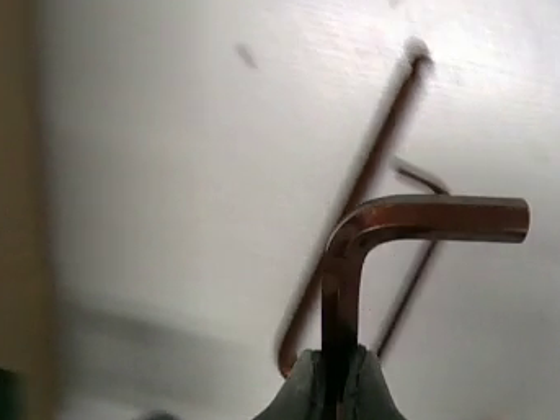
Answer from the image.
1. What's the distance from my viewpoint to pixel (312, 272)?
0.322 m
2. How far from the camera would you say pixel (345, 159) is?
0.310 m
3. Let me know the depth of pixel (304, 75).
0.311 m
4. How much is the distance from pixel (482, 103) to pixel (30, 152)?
0.220 m
